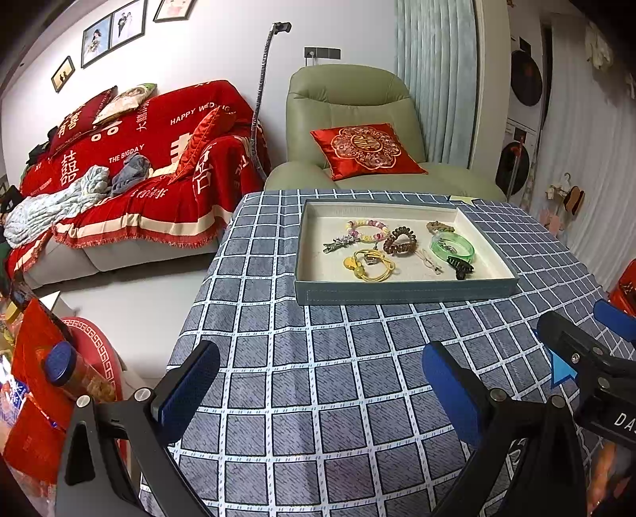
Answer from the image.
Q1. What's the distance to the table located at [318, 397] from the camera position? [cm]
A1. 18.6 cm

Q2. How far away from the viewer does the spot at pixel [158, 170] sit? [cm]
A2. 114.9 cm

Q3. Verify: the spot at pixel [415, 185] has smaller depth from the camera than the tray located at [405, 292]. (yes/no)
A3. no

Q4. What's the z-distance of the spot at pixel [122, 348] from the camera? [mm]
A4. 791 mm

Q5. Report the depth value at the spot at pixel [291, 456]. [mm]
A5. 146 mm

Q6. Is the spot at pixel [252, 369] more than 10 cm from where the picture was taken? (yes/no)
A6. yes

